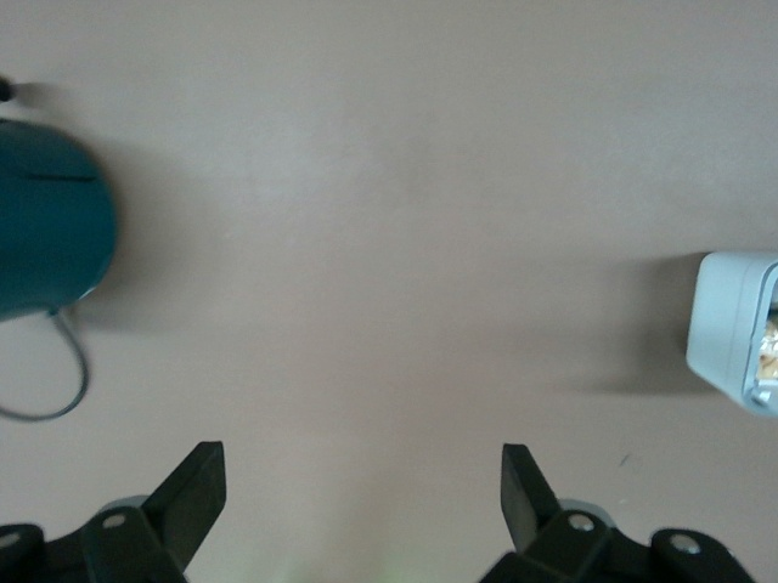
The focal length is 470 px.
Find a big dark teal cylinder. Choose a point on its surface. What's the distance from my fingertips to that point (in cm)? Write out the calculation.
Where the fingertips would meet: pixel (363, 474), depth ~ 16.4 cm
Big dark teal cylinder: pixel (57, 218), depth ~ 49.2 cm
Ahead = object depth - fingertip depth = 49.2 - 16.4 = 32.8 cm
Right of the fingertips ~ -34.3 cm
Down from the fingertips ~ -14.5 cm
Total distance = sqrt(ahead**2 + right**2 + down**2) = sqrt(32.8**2 + (-34.3)**2 + (-14.5)**2) = 49.6 cm
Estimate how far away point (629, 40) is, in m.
0.496
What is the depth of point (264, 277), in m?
0.584
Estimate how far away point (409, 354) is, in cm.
58.4
